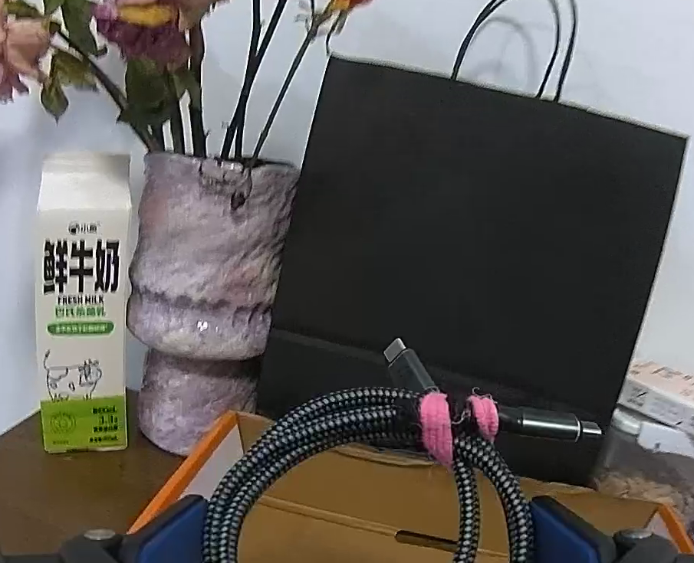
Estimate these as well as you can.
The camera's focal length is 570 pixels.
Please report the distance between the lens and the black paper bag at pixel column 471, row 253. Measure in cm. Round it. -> 38 cm
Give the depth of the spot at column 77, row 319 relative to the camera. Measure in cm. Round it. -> 40 cm
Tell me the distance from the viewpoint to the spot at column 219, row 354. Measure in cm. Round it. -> 42 cm
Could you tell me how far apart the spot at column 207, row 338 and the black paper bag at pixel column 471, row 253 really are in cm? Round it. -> 20 cm
